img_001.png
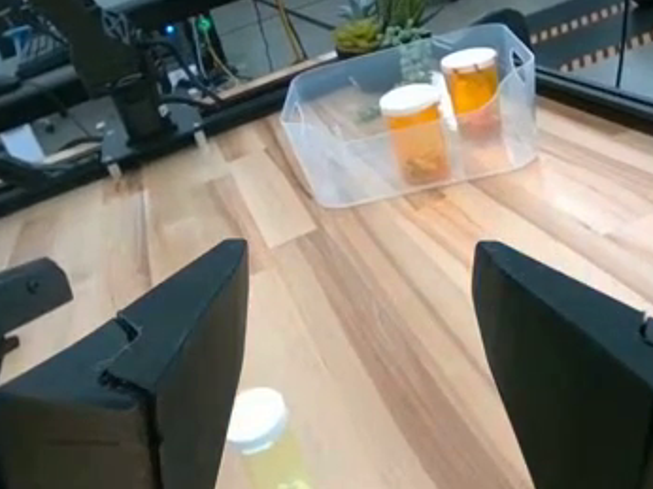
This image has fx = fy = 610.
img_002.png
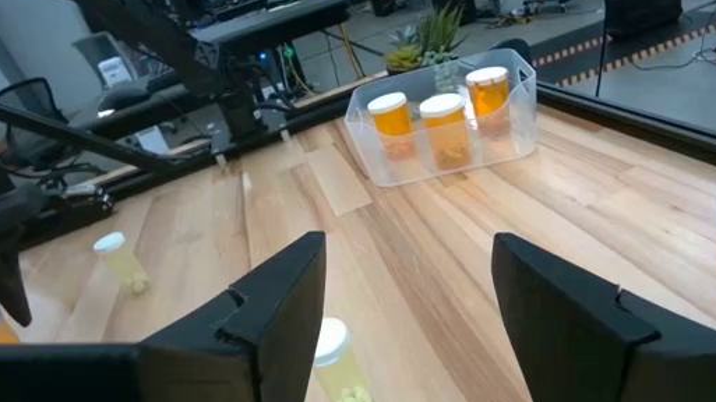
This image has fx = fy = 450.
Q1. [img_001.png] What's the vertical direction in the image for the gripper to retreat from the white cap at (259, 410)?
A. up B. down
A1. A. up

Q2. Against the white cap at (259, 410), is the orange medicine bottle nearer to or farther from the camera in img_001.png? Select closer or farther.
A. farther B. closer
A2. A. farther

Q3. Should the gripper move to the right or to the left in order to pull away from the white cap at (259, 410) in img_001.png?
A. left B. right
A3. B. right

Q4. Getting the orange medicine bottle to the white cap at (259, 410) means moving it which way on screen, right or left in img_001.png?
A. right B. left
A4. B. left

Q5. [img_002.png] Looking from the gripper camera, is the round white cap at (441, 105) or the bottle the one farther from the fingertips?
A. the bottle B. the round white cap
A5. B. the round white cap

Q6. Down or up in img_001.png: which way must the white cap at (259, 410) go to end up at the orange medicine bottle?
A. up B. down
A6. A. up

